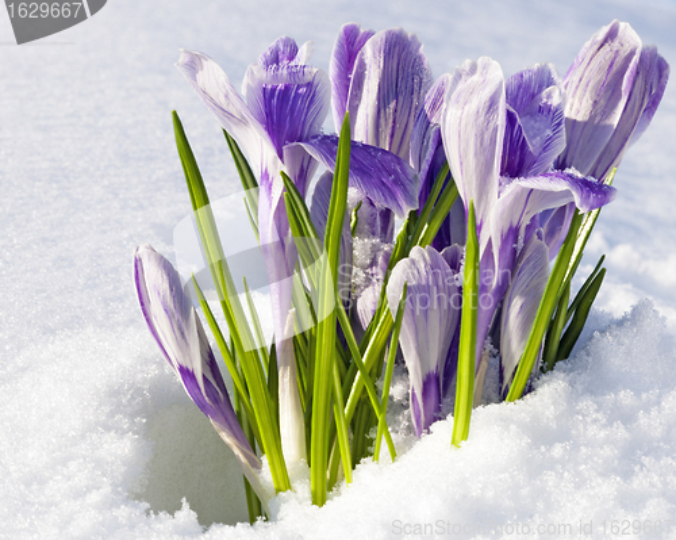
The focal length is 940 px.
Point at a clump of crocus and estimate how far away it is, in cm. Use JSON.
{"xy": [385, 282], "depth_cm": 27.1}
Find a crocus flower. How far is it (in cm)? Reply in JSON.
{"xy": [271, 152], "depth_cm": 25.4}
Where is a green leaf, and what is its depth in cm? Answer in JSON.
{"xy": [329, 322], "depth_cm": 24.7}
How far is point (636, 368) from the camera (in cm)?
28.1
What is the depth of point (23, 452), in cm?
28.1
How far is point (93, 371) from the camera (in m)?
0.32
